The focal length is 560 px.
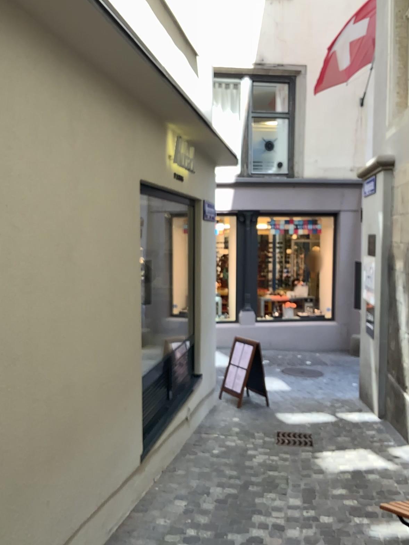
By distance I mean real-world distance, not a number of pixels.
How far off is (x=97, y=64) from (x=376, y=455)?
3.91 m

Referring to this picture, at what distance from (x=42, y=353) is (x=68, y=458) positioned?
0.61 metres

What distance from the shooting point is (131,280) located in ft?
11.4

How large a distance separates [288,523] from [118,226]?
216cm

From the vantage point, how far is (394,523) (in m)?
3.43

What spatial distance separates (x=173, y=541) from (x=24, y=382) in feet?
5.22

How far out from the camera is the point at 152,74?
300cm

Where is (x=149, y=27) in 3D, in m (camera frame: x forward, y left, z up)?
(4.06, 0.39, 1.75)

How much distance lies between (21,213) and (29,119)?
0.39 meters

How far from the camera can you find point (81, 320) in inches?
113

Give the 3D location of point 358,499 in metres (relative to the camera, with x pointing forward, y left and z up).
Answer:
(3.91, -1.08, -1.60)

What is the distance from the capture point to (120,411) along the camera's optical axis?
11.5ft

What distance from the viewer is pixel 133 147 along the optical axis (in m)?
3.65

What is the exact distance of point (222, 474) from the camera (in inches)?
174

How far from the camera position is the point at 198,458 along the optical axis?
4777 mm

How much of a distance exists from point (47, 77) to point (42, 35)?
0.16 metres

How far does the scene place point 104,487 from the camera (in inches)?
128

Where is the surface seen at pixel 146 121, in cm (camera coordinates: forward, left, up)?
(394, 40, 105)
